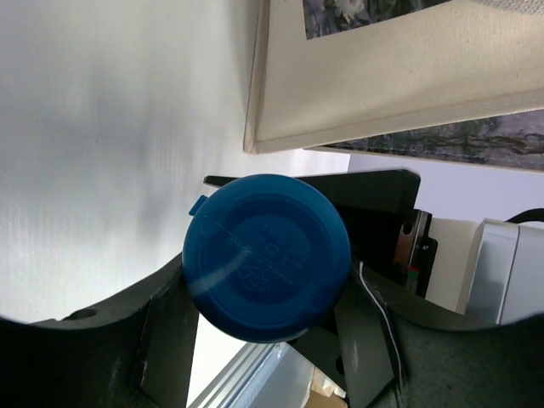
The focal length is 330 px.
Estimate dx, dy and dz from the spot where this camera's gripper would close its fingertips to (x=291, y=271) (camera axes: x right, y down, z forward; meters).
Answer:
(0.008, 0.001, -0.046)

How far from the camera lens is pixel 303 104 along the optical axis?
0.941ft

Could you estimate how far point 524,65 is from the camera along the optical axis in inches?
8.45

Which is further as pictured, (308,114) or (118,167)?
(308,114)

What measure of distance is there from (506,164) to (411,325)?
34.9 cm

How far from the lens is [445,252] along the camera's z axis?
0.158 m

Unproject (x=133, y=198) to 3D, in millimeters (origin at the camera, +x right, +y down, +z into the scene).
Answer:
(-90, -6, 213)

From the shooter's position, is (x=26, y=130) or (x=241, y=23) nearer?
(x=26, y=130)

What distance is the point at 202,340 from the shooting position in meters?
0.344

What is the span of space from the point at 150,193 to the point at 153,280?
14.2cm

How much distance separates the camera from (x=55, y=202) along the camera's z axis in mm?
165

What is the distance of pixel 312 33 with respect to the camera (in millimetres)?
241

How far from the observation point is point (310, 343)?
0.529 feet

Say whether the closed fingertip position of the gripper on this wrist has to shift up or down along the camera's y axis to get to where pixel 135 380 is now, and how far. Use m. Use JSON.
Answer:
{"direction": "down", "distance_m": 0.017}

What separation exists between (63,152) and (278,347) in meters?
0.554

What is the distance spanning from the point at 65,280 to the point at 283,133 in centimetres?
21.7

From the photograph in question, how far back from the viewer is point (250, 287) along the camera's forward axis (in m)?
0.102

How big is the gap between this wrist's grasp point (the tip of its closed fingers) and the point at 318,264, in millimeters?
48

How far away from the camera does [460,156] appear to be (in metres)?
0.354

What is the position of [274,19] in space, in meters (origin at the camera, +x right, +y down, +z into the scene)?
(0.001, -0.151, 0.264)

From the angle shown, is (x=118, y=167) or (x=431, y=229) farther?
(x=118, y=167)

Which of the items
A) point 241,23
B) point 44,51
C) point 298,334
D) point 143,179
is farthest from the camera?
point 241,23

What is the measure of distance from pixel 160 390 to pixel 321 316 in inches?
1.96

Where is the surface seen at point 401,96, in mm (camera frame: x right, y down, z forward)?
(100, -86, 257)

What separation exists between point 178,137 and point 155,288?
17.0 centimetres

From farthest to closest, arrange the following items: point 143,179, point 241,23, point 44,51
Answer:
point 241,23, point 143,179, point 44,51

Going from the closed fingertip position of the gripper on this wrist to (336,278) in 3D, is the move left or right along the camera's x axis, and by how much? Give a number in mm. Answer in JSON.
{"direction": "right", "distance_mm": 22}
